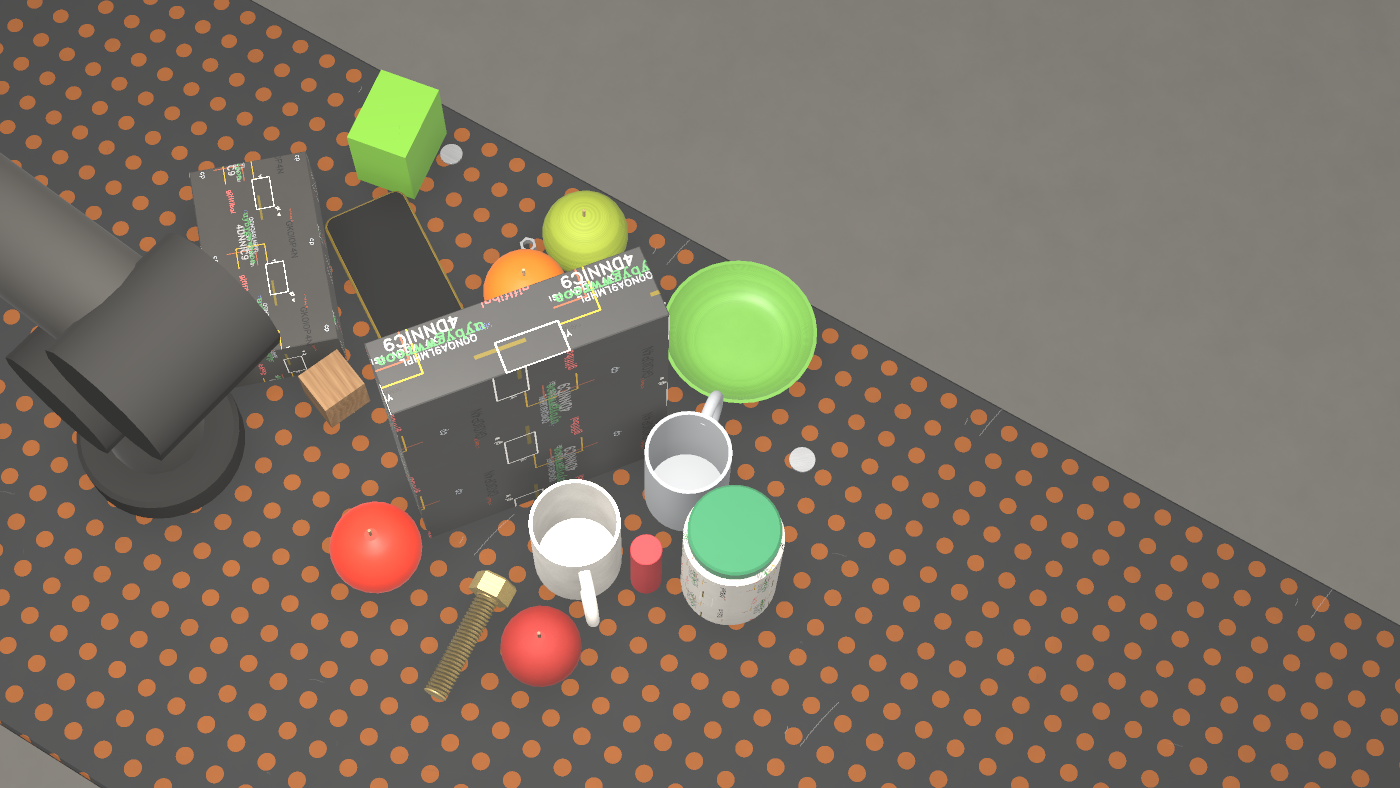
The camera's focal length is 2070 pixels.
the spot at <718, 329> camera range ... 1.78 m
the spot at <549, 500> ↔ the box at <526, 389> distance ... 0.17 m
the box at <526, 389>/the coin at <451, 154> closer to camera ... the box
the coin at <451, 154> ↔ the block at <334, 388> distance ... 0.26 m
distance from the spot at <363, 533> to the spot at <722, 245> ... 1.09 m
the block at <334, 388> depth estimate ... 1.71 m
